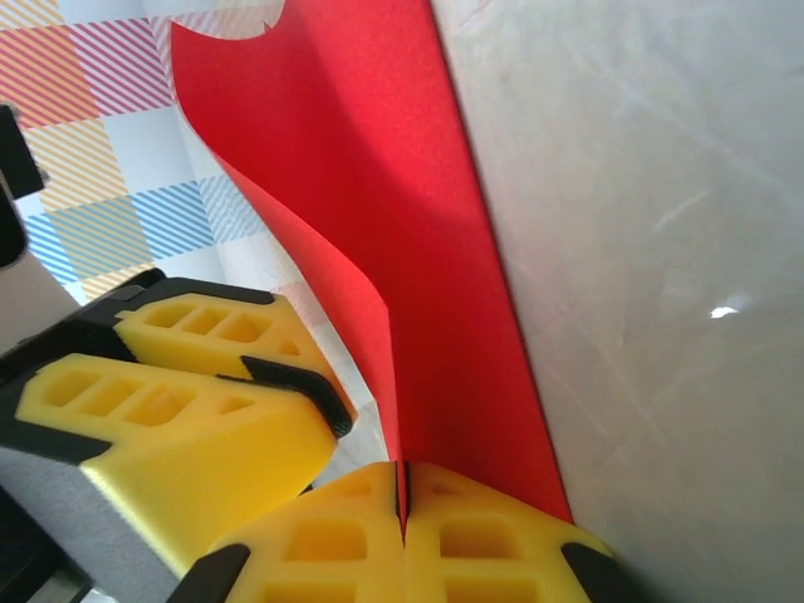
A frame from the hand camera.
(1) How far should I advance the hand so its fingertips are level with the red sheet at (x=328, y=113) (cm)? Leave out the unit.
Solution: 2.5
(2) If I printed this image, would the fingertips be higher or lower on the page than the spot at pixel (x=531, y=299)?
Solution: lower
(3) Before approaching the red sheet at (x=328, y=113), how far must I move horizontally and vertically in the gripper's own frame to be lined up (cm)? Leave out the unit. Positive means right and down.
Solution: -1.4, -6.4
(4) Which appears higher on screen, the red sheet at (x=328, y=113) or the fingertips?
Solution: the red sheet at (x=328, y=113)
